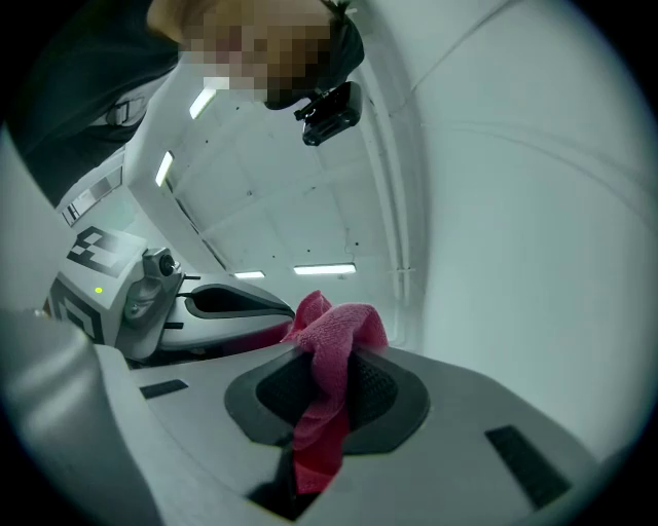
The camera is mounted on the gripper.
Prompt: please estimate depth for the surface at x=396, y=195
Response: 139.7 centimeters

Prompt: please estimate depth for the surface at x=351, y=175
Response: 187.4 centimeters

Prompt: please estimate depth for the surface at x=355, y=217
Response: 231.1 centimeters

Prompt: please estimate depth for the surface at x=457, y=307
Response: 90.8 centimeters

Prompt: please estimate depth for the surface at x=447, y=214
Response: 92.7 centimeters

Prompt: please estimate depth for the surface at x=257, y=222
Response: 289.5 centimeters

